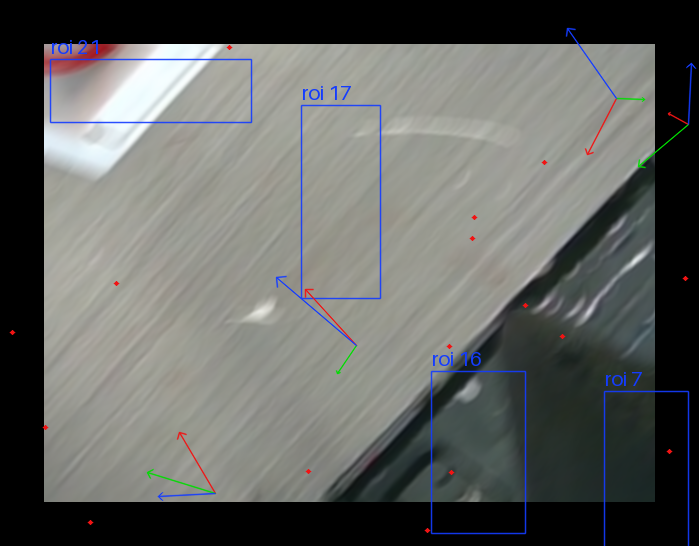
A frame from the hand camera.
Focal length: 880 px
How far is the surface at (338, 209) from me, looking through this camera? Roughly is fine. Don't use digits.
Forty-one centimetres
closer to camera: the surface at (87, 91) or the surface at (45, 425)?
The surface at (87, 91)
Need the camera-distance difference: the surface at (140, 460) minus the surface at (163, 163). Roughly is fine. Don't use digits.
Six centimetres
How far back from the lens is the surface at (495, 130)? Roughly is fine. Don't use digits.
Forty-two centimetres
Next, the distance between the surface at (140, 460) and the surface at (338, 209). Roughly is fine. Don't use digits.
Sixteen centimetres
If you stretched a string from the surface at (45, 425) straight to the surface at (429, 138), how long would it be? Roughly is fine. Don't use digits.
Twenty-two centimetres
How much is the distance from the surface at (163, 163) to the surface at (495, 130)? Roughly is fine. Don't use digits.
Sixteen centimetres
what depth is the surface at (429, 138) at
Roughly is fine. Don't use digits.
Forty-one centimetres
